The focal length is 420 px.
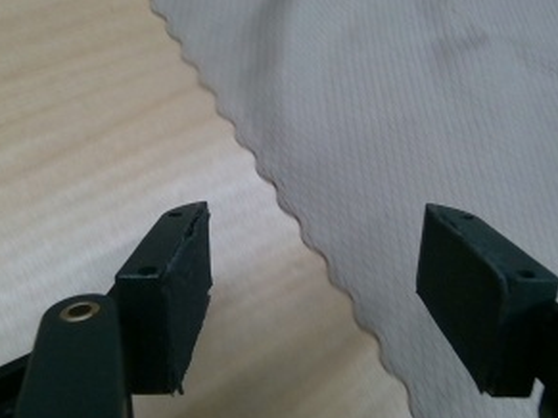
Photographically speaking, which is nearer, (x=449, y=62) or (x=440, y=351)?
(x=440, y=351)

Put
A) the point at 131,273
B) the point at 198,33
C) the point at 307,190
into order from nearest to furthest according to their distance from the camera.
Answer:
the point at 131,273 → the point at 307,190 → the point at 198,33

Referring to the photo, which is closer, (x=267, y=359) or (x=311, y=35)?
(x=267, y=359)

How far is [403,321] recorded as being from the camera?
11.9cm

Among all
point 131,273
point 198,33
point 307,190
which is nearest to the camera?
point 131,273

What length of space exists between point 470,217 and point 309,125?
0.072m

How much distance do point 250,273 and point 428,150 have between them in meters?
0.079

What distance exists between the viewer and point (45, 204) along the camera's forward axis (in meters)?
0.120

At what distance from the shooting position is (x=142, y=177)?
0.422ft

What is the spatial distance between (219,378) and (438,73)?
140 mm

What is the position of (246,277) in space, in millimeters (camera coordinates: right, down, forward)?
(-9, 19, 119)

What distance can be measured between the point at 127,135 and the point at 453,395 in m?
0.124

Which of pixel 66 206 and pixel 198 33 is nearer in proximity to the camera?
pixel 66 206

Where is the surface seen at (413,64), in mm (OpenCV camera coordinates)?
(54, -59, 169)

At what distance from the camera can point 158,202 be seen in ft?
0.412

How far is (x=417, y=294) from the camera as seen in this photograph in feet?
0.406

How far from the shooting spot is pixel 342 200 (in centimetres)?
13.5

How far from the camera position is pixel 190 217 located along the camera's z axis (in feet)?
0.288

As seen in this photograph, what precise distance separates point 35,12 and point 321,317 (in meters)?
0.150

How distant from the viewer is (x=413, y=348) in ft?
0.382

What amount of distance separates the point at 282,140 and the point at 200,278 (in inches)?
2.68

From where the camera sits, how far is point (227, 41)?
0.160 m

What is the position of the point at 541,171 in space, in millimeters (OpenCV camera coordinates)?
(96, -14, 152)
